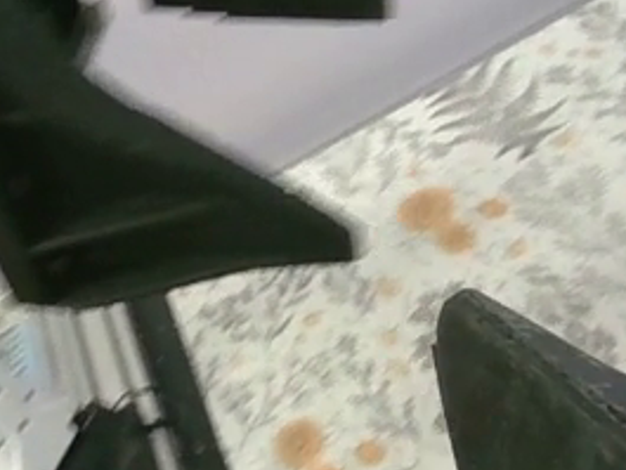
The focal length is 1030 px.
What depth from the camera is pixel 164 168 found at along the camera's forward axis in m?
0.22

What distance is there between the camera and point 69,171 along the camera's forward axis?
227 millimetres

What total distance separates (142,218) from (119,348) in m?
0.66

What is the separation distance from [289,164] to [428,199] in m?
0.16

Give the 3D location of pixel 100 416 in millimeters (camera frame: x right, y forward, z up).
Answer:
(-143, 675, -121)

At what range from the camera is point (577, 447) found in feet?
0.33

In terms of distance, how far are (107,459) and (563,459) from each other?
1.963ft

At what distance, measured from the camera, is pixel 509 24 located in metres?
0.97

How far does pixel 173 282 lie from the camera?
9.85 inches

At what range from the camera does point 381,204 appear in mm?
874

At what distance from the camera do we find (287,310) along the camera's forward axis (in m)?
0.84

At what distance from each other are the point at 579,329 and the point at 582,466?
2.186 ft

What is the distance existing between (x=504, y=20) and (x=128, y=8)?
0.36 meters

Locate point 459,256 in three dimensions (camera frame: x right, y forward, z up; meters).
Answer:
(0.110, 0.817, -0.015)

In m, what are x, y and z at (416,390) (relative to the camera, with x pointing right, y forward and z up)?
(0.071, 0.758, -0.111)

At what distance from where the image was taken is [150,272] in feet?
0.82

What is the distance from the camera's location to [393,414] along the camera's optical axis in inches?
29.72
